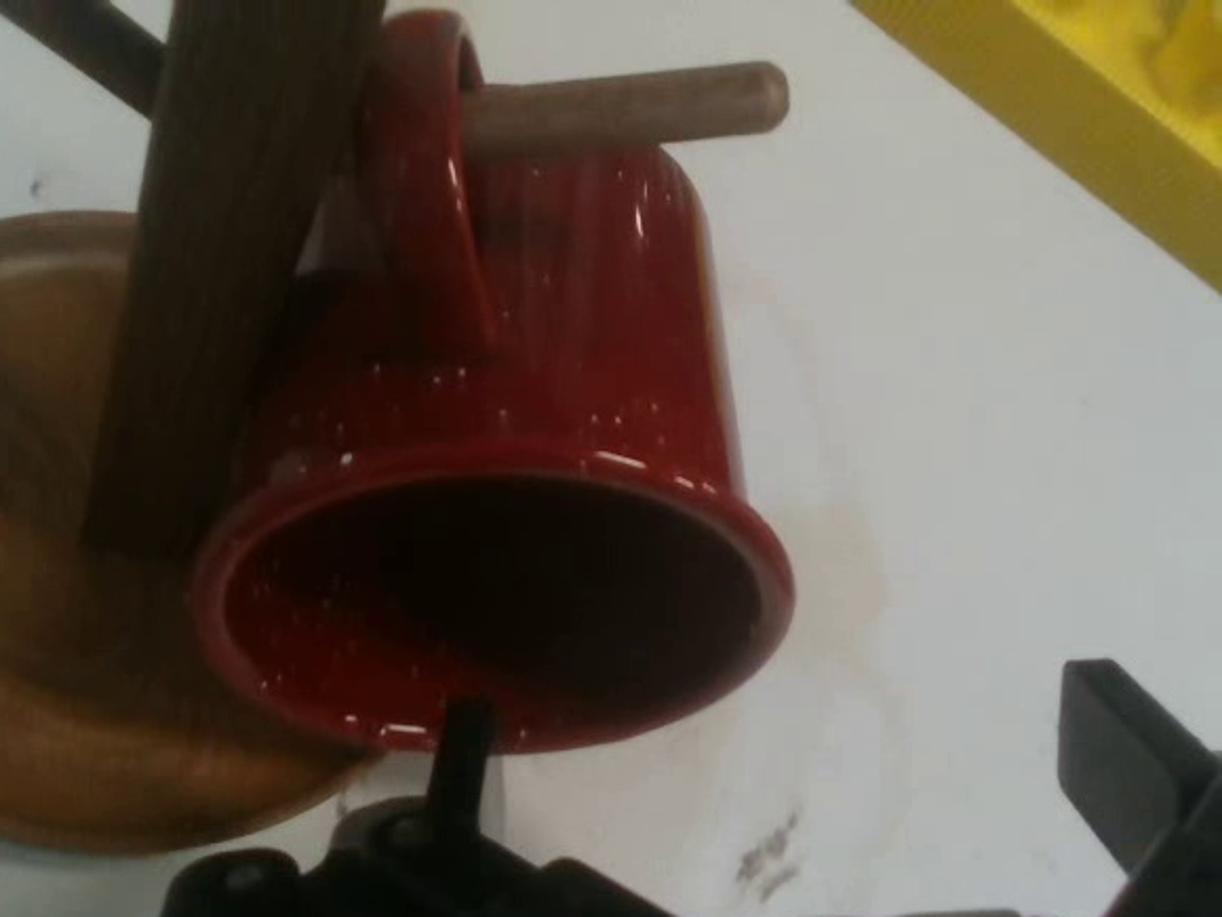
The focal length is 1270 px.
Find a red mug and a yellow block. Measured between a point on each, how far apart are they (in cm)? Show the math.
Red mug: pixel (494, 511), depth ≈ 27.1 cm
Yellow block: pixel (1107, 83), depth ≈ 71.9 cm
Difference in the image plane ≈ 40.0 cm
Depth difference = 71.9 - 27.1 = 44.8 cm
Total distance = √(difference in the image plane² + depth difference²) = √(40.0² + 44.8²) = 60.1 cm
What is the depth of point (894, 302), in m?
0.42
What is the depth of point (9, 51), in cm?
33.3
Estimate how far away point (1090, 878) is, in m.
0.34
